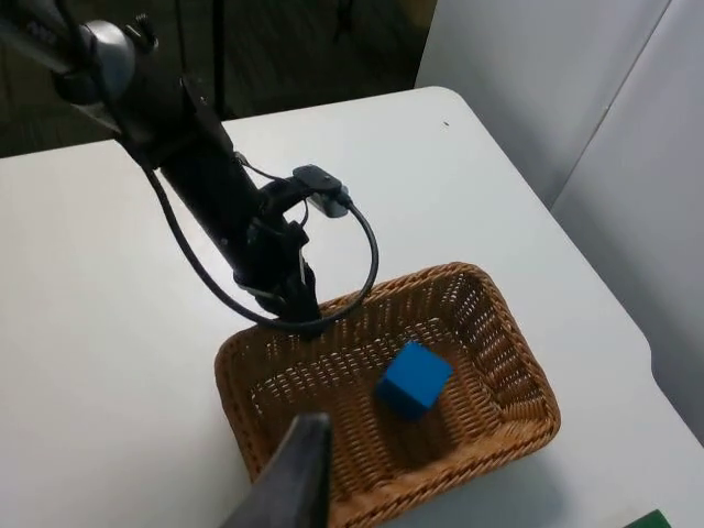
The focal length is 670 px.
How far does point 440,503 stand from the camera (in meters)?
0.64

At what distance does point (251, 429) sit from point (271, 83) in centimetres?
169.8

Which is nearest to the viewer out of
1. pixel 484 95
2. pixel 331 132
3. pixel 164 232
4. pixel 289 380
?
pixel 289 380

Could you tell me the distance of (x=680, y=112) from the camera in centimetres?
73.9

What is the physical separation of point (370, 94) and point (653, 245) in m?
1.47

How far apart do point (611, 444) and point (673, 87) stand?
0.39 meters

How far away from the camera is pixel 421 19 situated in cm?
207.3

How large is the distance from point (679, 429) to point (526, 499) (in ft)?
0.68

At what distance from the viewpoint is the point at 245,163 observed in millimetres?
516

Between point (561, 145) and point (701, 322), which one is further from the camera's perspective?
point (561, 145)

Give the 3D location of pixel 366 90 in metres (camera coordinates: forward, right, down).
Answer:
(2.155, 0.051, -0.617)

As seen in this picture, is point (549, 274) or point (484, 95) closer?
point (549, 274)

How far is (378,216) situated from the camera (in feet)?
2.77

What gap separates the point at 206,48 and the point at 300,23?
1.201ft

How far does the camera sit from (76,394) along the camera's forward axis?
2.109 feet

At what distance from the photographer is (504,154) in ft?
3.14

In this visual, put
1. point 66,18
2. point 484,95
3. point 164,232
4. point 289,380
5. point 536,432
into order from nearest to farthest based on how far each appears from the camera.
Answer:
1. point 66,18
2. point 536,432
3. point 289,380
4. point 164,232
5. point 484,95

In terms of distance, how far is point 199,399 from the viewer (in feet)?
2.17

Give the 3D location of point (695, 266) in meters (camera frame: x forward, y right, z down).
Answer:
(0.769, 0.392, -0.019)

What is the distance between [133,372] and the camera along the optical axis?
2.184ft

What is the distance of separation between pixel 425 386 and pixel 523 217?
35.0 cm

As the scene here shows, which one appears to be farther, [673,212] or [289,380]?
[673,212]

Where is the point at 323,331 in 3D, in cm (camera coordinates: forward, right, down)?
(67.4, -2.7, 4.9)
